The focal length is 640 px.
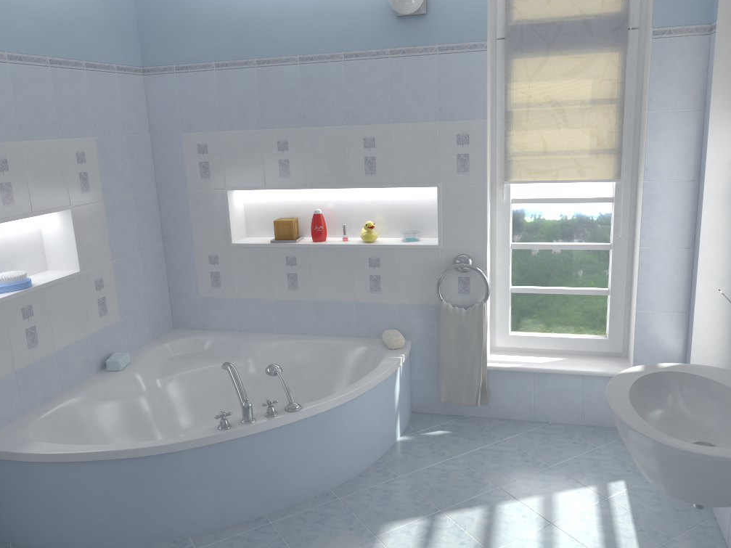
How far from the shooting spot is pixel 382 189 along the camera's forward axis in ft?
12.3

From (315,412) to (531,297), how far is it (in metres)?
1.48

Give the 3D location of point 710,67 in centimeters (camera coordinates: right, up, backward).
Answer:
(158, 94, -295)

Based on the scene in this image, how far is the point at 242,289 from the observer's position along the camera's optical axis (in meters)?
3.92

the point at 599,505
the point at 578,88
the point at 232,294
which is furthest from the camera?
the point at 232,294

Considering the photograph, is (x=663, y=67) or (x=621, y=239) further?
(x=621, y=239)

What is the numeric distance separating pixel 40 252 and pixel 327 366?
164 centimetres

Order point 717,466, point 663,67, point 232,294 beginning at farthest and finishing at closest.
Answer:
point 232,294, point 663,67, point 717,466

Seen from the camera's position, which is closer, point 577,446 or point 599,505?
point 599,505

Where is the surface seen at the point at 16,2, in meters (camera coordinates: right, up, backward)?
(-1.55, 1.20, -2.85)

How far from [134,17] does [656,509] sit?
3686 millimetres

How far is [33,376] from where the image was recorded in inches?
118

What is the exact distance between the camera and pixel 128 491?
104 inches

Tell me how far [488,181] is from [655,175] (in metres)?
0.82

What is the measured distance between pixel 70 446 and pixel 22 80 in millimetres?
1633

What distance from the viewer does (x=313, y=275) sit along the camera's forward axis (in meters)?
3.77

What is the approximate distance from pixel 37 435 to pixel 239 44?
224 cm

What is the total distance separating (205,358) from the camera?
3.81 metres

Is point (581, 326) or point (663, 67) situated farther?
point (581, 326)

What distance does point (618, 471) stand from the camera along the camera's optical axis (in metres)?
3.08

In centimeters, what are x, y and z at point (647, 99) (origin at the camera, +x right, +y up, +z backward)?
(136, 84, -310)

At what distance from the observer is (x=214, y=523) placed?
9.06 ft

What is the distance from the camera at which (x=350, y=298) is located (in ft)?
12.3
